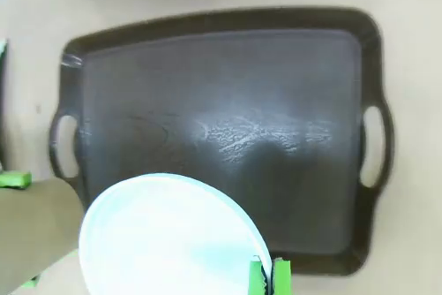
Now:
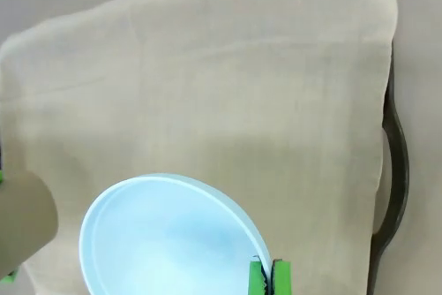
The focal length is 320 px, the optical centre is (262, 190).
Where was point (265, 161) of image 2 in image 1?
[292, 136]
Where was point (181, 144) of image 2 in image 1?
[228, 123]
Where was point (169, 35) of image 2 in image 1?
[223, 43]
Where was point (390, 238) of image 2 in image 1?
[383, 189]
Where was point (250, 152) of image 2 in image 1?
[280, 129]
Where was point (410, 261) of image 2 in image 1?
[400, 216]
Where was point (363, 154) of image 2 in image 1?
[362, 130]
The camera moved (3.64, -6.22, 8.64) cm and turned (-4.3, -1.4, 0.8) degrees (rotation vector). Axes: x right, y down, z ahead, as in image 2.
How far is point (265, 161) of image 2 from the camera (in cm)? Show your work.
Same point in image 1: (292, 136)
Lens distortion: small
With the camera's turn undone = (292, 136) rotated by (4.3, 1.4, -0.8) degrees = (300, 110)
Disparity in y = 110 − 161 = -51 px
Pixels from centre = 110 − 190 = -80 px
Depth = (focal length × move down − pixels from centre × move ahead) ÷ disparity = (320 × (-6.22) − (-80) × 8.64) ÷ (-51) = (-1990.4 − (-691.2)) ÷ (-51) = -1299.2 ÷ (-51) = 25.5 cm
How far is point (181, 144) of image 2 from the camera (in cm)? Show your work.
Same point in image 1: (228, 123)
Lens distortion: small
With the camera's turn undone = (228, 123) rotated by (4.3, 1.4, -0.8) degrees = (234, 98)
Disparity in x = 234 − 181 = 53 px
Pixels from centre = 234 − 262 = -28 px
Depth = (focal length × move right − pixels from centre × move ahead) ÷ disparity = (320 × 3.64 − (-28) × 8.64) ÷ 53 = (1164.8 − (-241.92)) ÷ 53 = 1406.72 ÷ 53 = 26.5 cm
